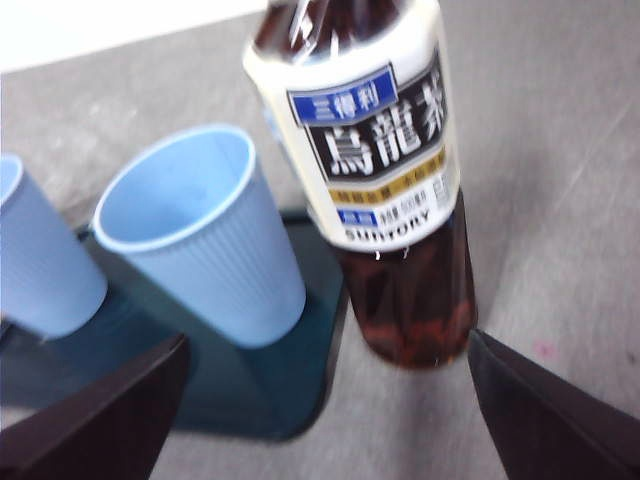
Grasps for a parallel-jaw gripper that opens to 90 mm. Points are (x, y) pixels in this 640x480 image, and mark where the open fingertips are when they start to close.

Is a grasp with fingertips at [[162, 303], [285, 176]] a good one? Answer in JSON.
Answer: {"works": true}

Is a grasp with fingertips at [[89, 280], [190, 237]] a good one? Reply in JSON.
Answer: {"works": true}

